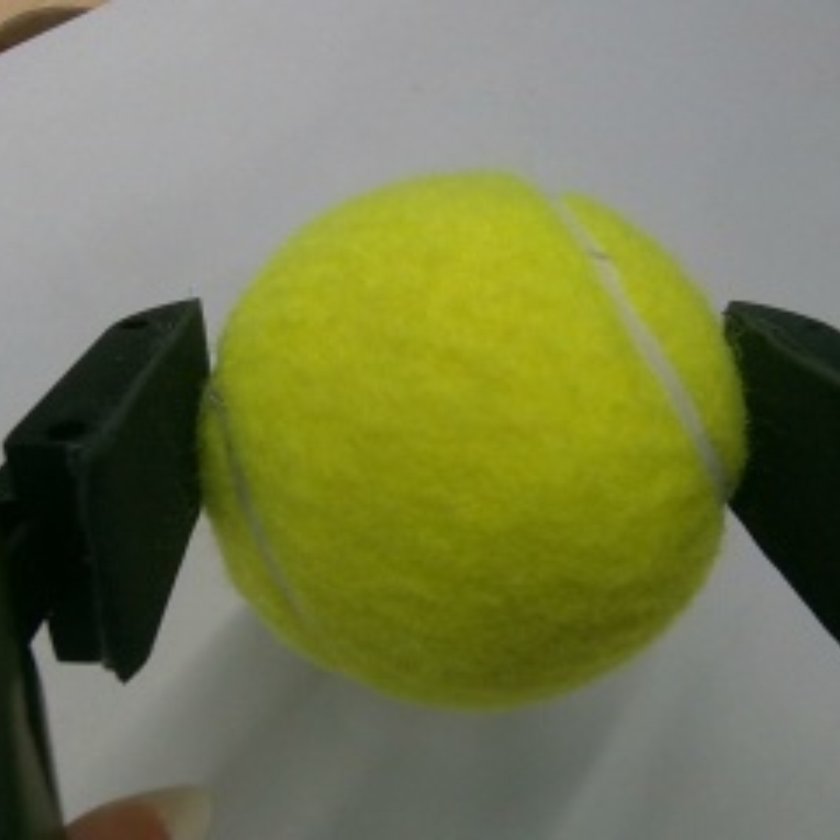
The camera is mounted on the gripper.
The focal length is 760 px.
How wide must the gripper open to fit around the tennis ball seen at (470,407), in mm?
62

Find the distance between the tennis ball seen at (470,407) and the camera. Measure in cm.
7.7

